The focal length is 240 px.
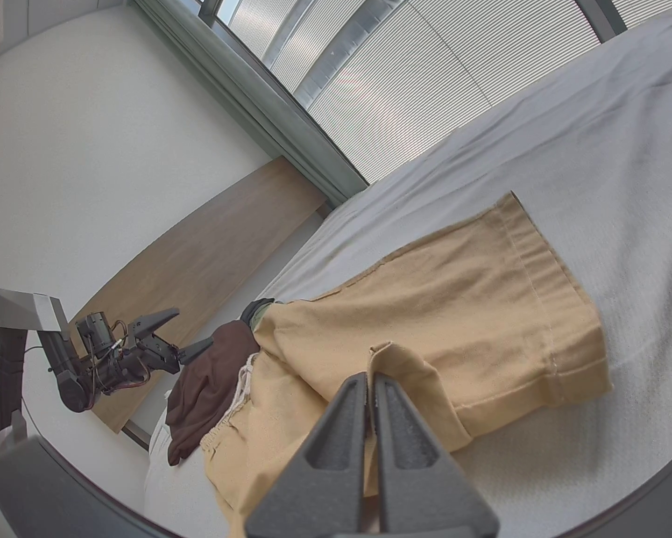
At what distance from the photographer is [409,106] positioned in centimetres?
92.3

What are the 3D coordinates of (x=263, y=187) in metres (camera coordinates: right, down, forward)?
(-0.393, -0.424, 1.235)

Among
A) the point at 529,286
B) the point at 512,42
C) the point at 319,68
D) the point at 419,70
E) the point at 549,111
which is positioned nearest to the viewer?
the point at 529,286

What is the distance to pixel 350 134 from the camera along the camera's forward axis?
1.17 meters

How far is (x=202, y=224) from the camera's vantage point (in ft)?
3.38

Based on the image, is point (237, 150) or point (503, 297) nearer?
point (503, 297)

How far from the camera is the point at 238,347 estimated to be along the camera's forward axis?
512 mm

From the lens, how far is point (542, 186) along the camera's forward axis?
185 mm

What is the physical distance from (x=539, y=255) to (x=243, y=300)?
1063 mm

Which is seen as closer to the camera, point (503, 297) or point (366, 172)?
point (503, 297)

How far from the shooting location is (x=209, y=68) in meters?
1.07

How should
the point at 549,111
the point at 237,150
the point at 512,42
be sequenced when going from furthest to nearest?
the point at 237,150
the point at 512,42
the point at 549,111

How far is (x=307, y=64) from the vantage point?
101.5 centimetres

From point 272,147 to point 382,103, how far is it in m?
0.69

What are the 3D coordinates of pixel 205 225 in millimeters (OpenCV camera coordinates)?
(-595, -184, 1033)

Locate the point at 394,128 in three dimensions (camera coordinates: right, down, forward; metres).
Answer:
(0.271, -0.680, 1.034)

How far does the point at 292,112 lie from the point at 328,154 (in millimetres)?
299

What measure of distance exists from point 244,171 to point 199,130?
14.39 inches

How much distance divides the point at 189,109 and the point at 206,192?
0.59 meters

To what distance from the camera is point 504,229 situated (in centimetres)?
18.9

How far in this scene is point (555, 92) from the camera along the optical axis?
309 mm

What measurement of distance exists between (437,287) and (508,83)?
105.1 cm
